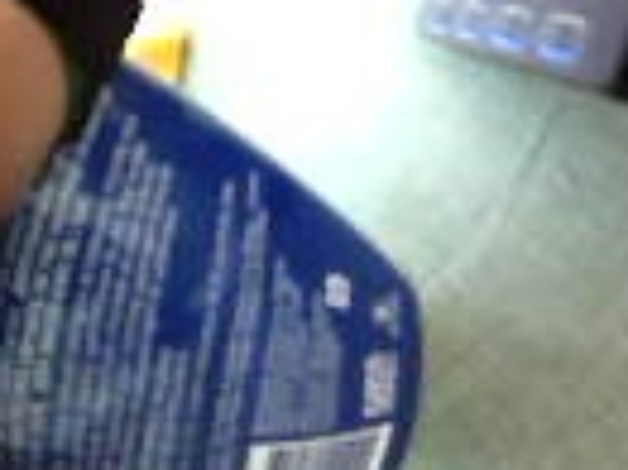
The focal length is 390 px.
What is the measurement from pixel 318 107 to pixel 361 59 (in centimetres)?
3.1

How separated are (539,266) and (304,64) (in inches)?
6.00

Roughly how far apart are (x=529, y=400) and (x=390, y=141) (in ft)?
0.35

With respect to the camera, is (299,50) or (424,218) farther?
(299,50)

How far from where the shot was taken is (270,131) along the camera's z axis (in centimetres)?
19.6

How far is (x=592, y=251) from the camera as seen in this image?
9.7cm

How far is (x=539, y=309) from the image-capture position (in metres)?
0.10

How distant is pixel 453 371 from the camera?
0.12 meters

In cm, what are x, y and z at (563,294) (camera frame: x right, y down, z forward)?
(7.1, 2.2, 10.0)

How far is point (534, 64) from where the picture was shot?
0.09 metres

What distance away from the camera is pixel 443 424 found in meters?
0.12

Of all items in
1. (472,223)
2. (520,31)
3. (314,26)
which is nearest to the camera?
(520,31)

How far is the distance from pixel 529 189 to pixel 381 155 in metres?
0.06

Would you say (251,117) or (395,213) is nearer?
(395,213)

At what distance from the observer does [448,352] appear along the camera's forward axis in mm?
120

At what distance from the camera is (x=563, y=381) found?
0.10 meters

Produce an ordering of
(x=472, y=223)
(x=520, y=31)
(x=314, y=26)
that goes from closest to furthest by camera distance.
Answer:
(x=520, y=31), (x=472, y=223), (x=314, y=26)

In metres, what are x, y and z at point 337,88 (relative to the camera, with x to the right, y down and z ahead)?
(0.011, -0.068, 0.174)

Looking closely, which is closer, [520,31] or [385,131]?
[520,31]

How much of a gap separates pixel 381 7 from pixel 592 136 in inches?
4.77

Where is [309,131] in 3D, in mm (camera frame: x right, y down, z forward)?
(-2, -48, 179)

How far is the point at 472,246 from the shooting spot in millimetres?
122

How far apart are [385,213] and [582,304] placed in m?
0.08
